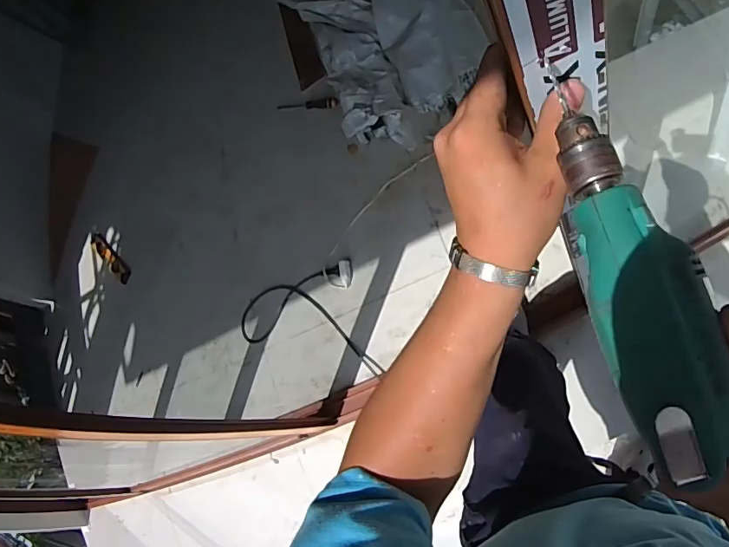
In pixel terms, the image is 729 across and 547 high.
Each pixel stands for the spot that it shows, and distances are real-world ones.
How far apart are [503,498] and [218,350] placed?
1.102 m

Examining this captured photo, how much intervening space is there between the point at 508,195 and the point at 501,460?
0.419m

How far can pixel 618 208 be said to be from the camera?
21.4 centimetres

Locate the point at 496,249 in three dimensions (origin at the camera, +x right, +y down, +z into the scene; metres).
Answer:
(0.073, -0.013, 0.292)

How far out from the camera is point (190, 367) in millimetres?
1545

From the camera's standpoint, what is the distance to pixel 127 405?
1595 mm

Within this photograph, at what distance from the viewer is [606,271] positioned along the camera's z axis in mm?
215

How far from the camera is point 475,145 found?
27.3 centimetres

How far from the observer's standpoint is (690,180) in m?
1.072

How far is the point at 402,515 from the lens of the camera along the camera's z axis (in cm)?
30.8

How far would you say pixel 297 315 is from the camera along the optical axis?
1.435 meters

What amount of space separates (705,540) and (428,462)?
0.256 metres

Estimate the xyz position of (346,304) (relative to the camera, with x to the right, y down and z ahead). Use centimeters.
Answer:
(-4.6, 7.8, 137.8)

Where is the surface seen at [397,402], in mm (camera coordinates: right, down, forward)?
(18, 83, 338)

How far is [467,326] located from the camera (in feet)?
1.019
